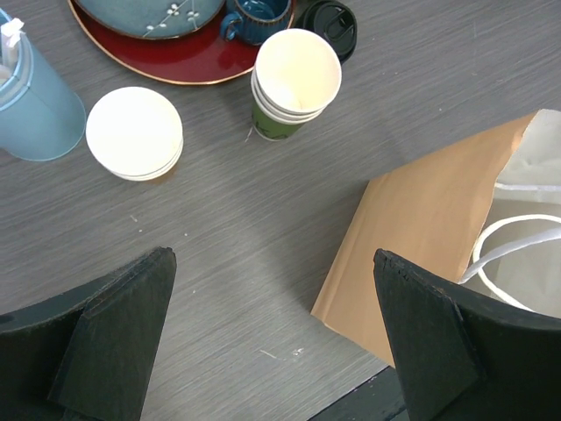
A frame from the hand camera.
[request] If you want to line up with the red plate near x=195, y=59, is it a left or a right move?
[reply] left
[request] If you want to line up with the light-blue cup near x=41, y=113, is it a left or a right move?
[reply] left
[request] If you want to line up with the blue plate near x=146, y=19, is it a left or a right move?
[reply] left
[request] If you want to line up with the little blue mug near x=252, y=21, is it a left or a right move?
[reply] left
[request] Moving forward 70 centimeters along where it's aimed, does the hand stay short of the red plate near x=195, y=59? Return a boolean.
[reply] false
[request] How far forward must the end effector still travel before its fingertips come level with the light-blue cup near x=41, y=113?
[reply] 21.2 centimeters
